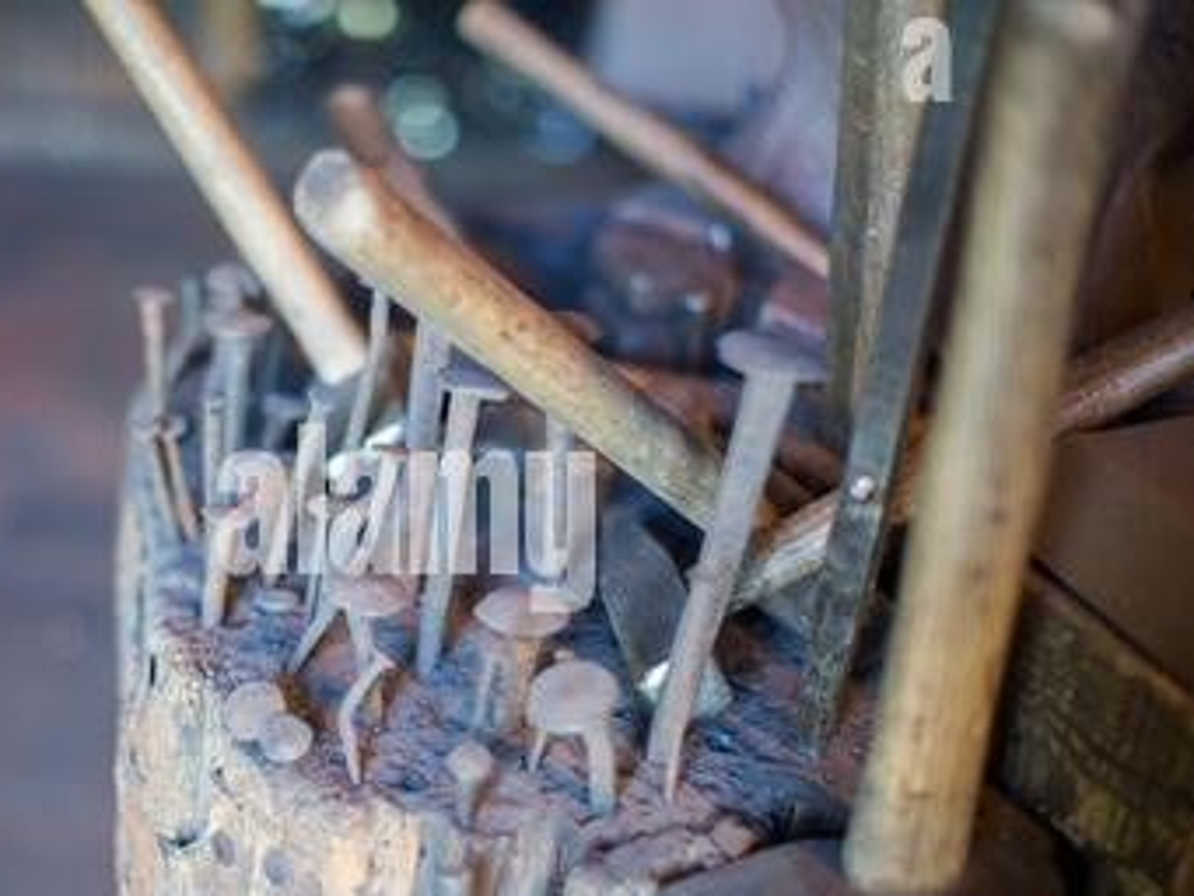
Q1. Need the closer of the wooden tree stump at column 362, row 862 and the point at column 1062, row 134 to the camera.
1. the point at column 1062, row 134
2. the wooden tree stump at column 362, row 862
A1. 1

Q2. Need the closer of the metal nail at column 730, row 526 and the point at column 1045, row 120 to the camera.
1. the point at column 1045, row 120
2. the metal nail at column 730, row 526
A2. 1

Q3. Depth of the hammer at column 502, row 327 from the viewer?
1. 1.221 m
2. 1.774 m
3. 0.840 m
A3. 3

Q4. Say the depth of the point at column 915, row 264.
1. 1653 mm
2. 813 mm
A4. 2

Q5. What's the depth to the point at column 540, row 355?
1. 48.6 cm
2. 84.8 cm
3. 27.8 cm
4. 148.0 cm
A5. 2

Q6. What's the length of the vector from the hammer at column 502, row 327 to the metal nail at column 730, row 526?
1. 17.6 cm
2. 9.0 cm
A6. 2

